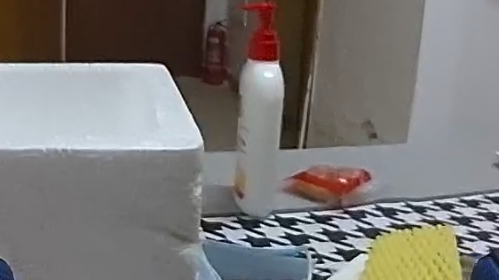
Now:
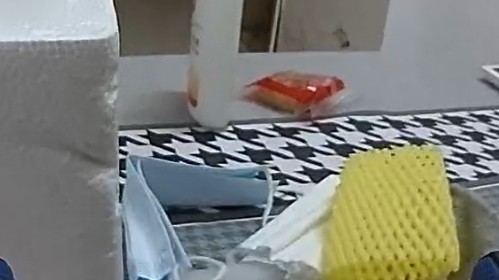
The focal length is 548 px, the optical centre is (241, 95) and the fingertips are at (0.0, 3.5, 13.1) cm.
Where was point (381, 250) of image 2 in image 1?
out of view
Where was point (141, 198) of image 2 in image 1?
[204, 273]
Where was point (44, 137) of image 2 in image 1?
[147, 221]
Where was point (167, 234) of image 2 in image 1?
out of view
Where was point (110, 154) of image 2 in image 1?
[195, 234]
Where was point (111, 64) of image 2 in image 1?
[198, 166]
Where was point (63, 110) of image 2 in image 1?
[162, 200]
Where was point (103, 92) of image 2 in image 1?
[192, 187]
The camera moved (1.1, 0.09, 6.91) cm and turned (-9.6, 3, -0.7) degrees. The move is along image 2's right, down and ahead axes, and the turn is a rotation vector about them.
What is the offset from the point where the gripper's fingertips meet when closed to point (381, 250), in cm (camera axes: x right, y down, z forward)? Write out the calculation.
In image 1: out of view, so can't triangulate
Depth by eye ≈ 25.7 cm
Right of the camera ≈ 6.9 cm
Down from the camera ≈ 7.7 cm
Offset = (right, down, depth) − fingertips = (6.9, 7.7, 25.7) − (0.0, 3.5, 13.1) = (6.9, 4.2, 12.6) cm
Between the fingers? no
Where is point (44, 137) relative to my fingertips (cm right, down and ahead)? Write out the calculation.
In image 1: (147, 221)
Lens distortion: too large to triangulate
Depth by eye ≈ 17.7 cm
Right of the camera ≈ -6.7 cm
Down from the camera ≈ 1.4 cm
Offset = (right, down, depth) − fingertips = (-6.7, 1.4, 17.7) − (0.0, 3.5, 13.1) = (-6.7, -2.1, 4.6) cm
Between the fingers? no
